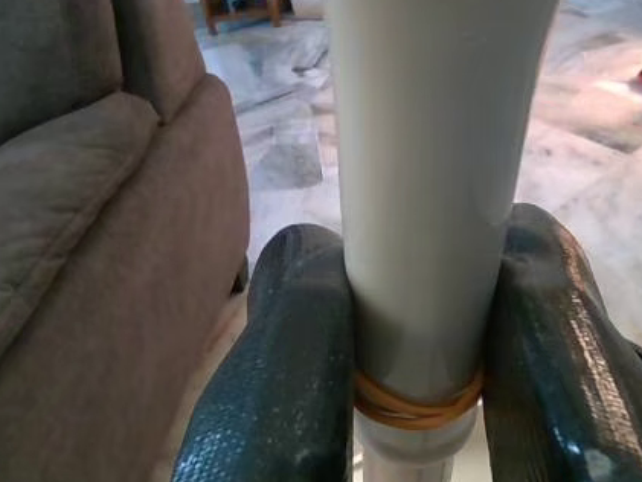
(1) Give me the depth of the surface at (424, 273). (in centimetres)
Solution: About 7.4 cm.
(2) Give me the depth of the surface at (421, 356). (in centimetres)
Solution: About 8.2 cm.
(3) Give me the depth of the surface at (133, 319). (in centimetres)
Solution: About 83.4 cm.
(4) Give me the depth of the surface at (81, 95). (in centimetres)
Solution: About 88.4 cm.
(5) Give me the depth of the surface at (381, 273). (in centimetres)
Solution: About 7.5 cm.
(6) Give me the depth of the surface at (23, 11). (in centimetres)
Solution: About 85.1 cm.
